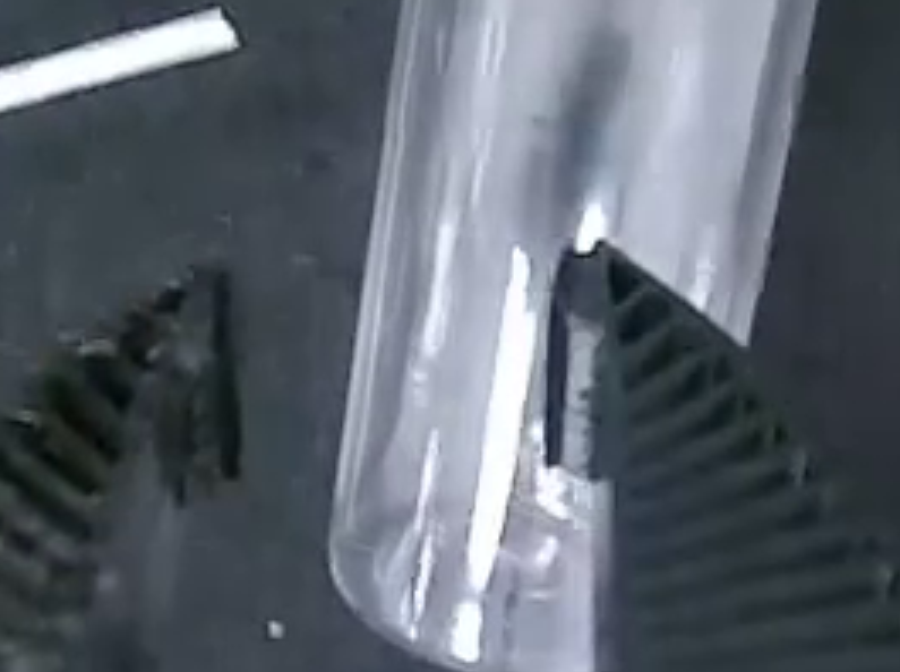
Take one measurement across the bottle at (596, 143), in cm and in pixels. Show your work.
True size ≈ 4.2 cm
Edge pixels: (389, 110), (778, 172)
Size in pixels = √((778 − 389)² + (172 − 110)²) = 394 px
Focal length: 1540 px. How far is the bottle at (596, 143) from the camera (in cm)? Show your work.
Depth = focal length × true size / size in pixels = 1540 × 4.2 / 394 = 16.4 cm
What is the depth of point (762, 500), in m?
0.102
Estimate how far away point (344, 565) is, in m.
0.176
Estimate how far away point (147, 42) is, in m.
0.184
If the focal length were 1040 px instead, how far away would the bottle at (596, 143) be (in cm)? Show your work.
Depth = focal length × true size / size in pixels = 1040 × 4.2 / 394 = 11.1 cm
